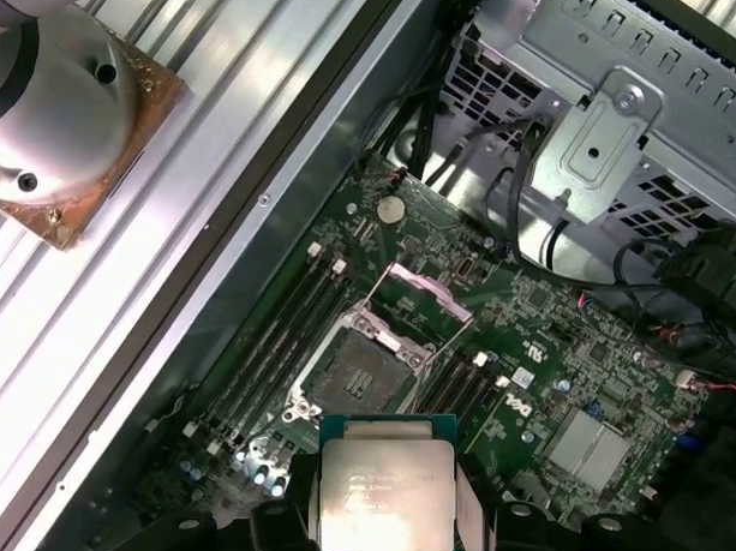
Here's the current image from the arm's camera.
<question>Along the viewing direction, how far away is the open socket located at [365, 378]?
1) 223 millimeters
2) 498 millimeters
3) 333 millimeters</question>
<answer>3)</answer>
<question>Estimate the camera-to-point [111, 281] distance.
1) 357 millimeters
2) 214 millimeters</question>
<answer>1)</answer>
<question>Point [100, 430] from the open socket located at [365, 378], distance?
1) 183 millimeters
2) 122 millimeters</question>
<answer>1)</answer>
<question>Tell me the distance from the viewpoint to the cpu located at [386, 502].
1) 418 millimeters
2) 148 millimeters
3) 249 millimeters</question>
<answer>2)</answer>
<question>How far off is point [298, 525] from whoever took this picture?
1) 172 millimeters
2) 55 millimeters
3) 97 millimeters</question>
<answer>3)</answer>
